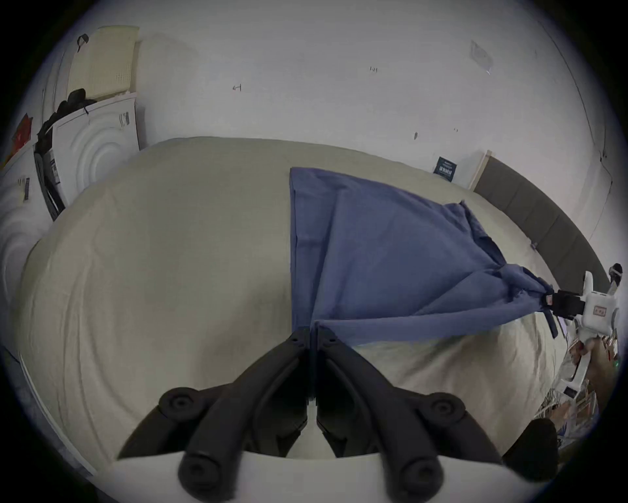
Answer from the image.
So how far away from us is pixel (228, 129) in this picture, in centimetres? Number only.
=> 76.8
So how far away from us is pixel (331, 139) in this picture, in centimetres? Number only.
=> 85.6
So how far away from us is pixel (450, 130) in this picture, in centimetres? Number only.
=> 76.5
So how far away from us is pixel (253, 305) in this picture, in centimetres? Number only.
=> 17.9
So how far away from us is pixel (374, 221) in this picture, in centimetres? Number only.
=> 30.1
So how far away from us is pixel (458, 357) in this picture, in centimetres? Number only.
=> 15.9
